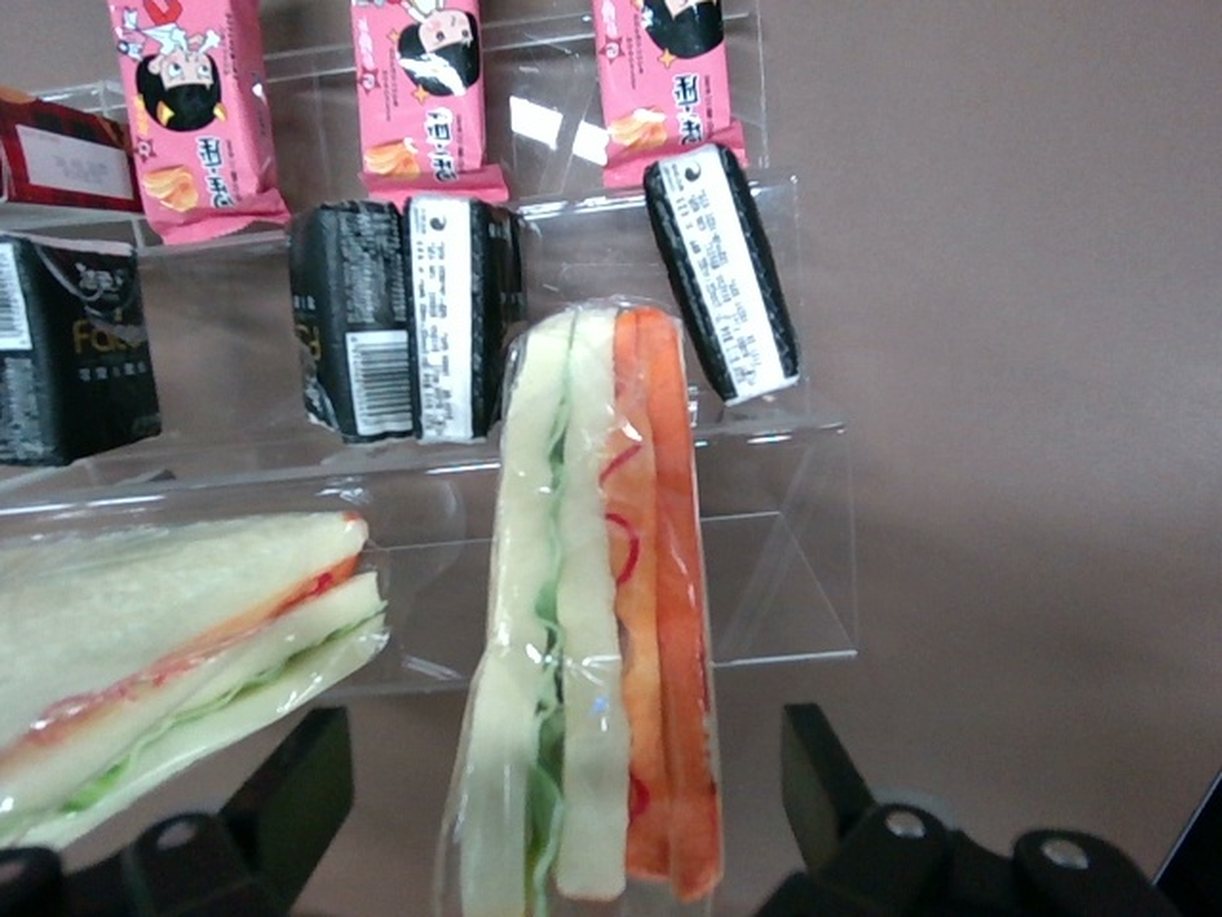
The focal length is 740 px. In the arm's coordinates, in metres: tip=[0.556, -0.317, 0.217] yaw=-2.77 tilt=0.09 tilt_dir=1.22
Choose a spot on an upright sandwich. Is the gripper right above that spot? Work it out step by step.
Upright sandwich: at (592, 631)
Spot straight below the gripper: (573, 712)
Error right in the picture ≈ 0.004 m
Error up in the picture ≈ 0.017 m
Picture right, in the arm's axes = (cos(yaw), sin(yaw)) = (cos(-2.77), sin(-2.77)) = (-0.932, -0.363)
Picture up, in the arm's axes = (-sin(yaw), cos(yaw)) = (0.363, -0.932)
Move = error right * picture right + error up * picture up = 0.004 * (-0.932, -0.363) + 0.017 * (0.363, -0.932) = (0.002, -0.017) m
Goal = tip + move = (0.556, -0.317) + (0.002, -0.017) = (0.558, -0.334) m
Length of the move = sqrt(0.002^2 + (-0.017)^2) = 0.017 m
Lined up (within 0.02 m)? 0.017 < 0.02, so yes
